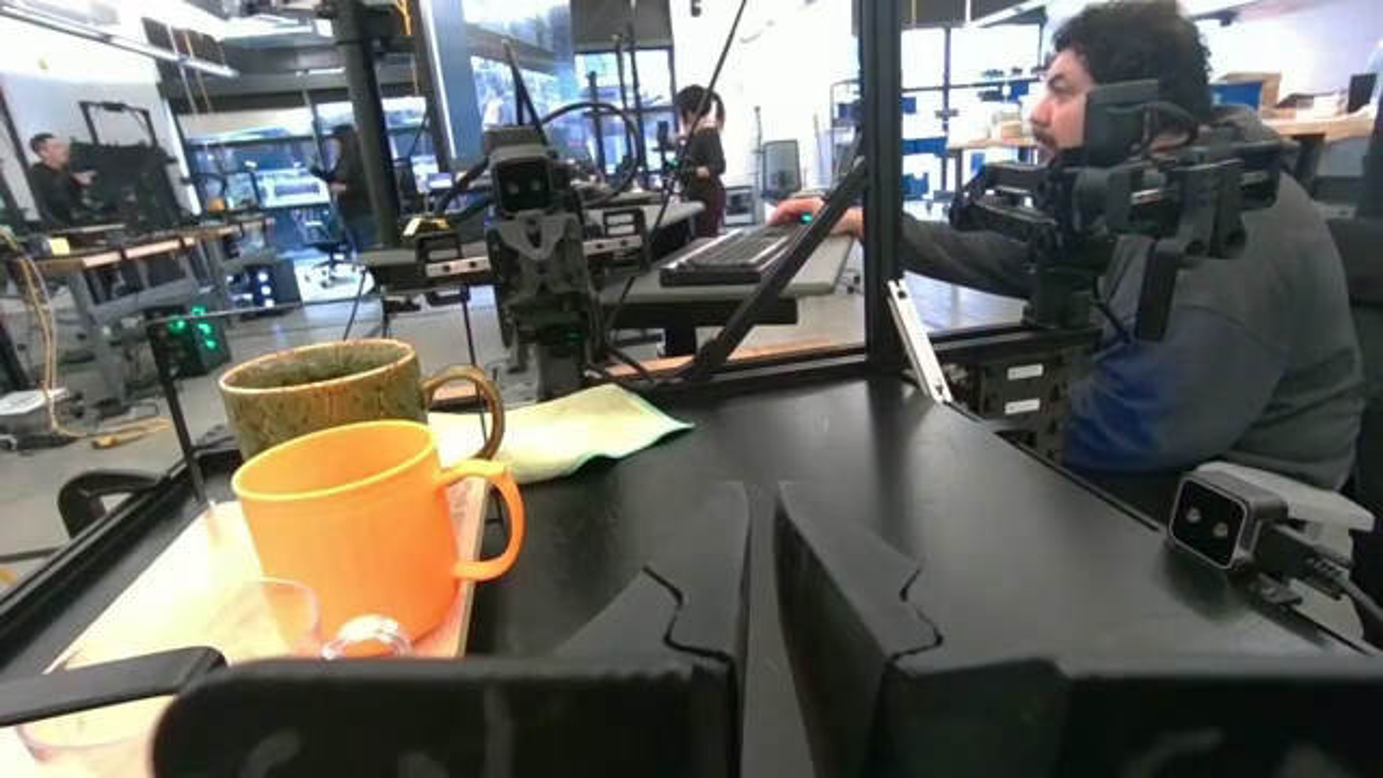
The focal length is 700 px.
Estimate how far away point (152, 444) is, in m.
2.912
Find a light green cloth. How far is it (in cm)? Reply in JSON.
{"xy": [597, 422], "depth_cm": 64.6}
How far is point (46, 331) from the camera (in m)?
3.328
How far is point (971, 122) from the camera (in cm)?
433.8
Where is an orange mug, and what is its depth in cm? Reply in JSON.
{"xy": [385, 571], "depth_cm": 29.6}
